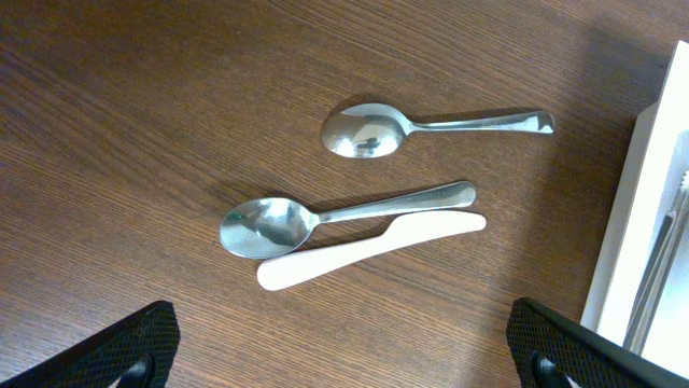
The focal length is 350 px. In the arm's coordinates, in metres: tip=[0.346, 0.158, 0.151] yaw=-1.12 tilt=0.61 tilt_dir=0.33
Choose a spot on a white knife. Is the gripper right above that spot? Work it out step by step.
White knife: pixel (287, 269)
Spot straight below the gripper: (326, 274)
Gap right in the image ≈ -0.028 m
Gap up in the image ≈ 0.004 m
Image right, in the arm's axes = (cos(yaw), sin(yaw)) = (cos(-1.12), sin(-1.12)) = (0.436, -0.900)
Image up, in the arm's axes = (-sin(yaw), cos(yaw)) = (0.900, 0.436)
Move = gap right × image right + gap up × image up = -0.028 × (0.436, -0.900) + 0.004 × (0.900, 0.436) = (-0.009, 0.027) m
Goal = tip + move = (0.346, 0.158) + (-0.009, 0.027) = (0.337, 0.185) m
Length of the move = √((-0.009)² + 0.027²) = 0.028 m
Lined up (within 0.02 m)? 0.028 ≥ 0.02, so no
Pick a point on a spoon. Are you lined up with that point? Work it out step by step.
Spoon: pixel (364, 133)
Spot straight below the gripper: (326, 274)
Gap right in the image ≈ 0.027 m
Gap up in the image ≈ 0.106 m
Image right, in the arm's axes = (cos(yaw), sin(yaw)) = (cos(-1.12), sin(-1.12)) = (0.436, -0.900)
Image up, in the arm's axes = (-sin(yaw), cos(yaw)) = (0.900, 0.436)
Move = gap right × image right + gap up × image up = 0.027 × (0.436, -0.900) + 0.106 × (0.900, 0.436) = (0.107, 0.022) m
Goal = tip + move = (0.346, 0.158) + (0.107, 0.022) = (0.453, 0.180) m
Length of the move = √(0.107² + 0.022²) = 0.109 m
Lined up (within 0.02 m)? 0.109 ≥ 0.02, so no
